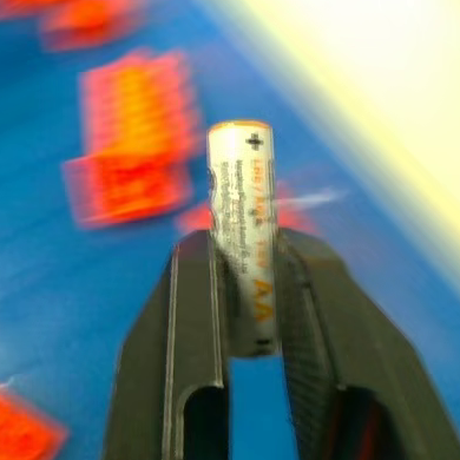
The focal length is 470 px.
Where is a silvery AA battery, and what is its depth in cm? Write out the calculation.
Location: (240, 145)
Edges: (239, 120), (250, 355)
Span in the image = √((250 - 239)² + (355 - 120)²) = 235 px
Physical span ≈ 4.7 cm
Depth = focal length × physical span / span in the image = 470 × 4.7 / 235 = 9.4 cm
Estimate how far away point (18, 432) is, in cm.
15.3
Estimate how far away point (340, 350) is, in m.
0.062
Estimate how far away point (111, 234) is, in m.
0.192
